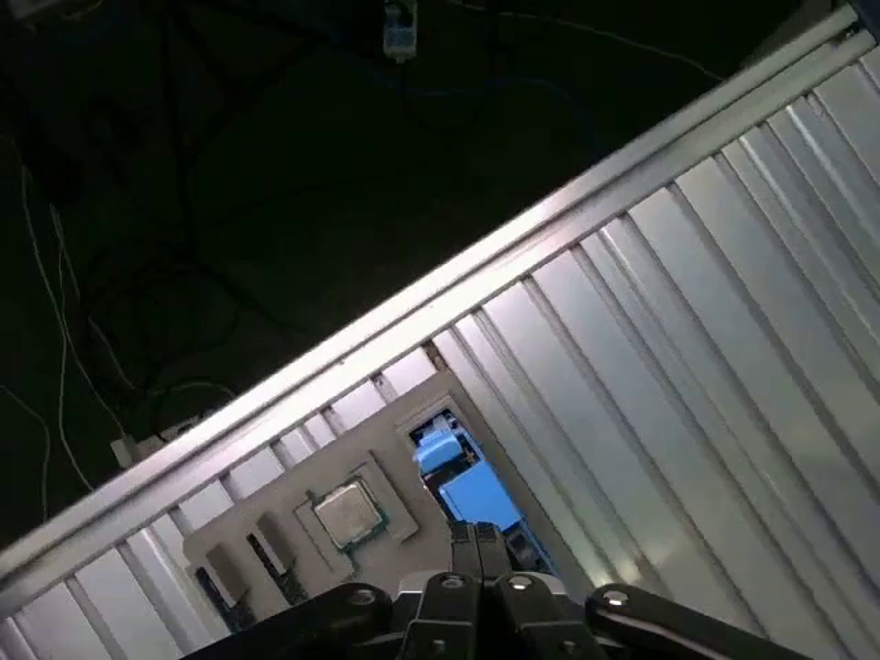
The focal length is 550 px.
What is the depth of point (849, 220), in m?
0.372
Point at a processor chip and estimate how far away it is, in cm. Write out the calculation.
Position in the image: (349, 516)
Edge pixels: (333, 491), (364, 538)
Span in pixels = √((364 - 333)² + (538 - 491)²) = 56 px
Physical span ≈ 3.5 cm
Distance from the camera = focal length · physical span / span in pixels = 550 · 3.5 / 56 = 34.4 cm
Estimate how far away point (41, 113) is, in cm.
118.3
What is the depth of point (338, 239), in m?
1.193
